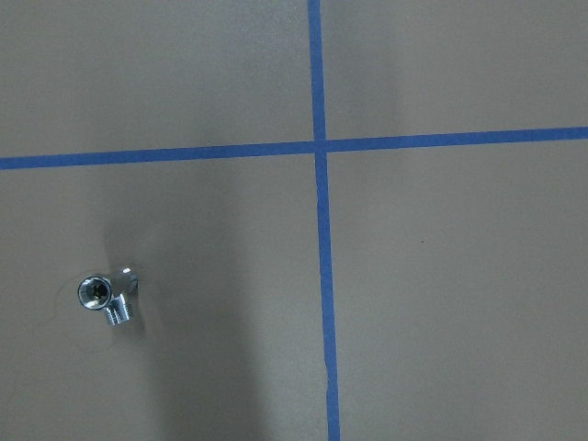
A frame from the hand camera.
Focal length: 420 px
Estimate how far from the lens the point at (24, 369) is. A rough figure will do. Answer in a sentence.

The camera is 36 cm from the point at (24, 369).

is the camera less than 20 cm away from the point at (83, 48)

No

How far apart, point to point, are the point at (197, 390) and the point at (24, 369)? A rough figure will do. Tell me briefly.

Around 15 cm, point to point.

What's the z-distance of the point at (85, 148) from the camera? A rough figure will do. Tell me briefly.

35 cm, roughly.

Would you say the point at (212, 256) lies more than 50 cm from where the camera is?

No

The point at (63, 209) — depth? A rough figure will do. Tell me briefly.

Close to 36 cm.

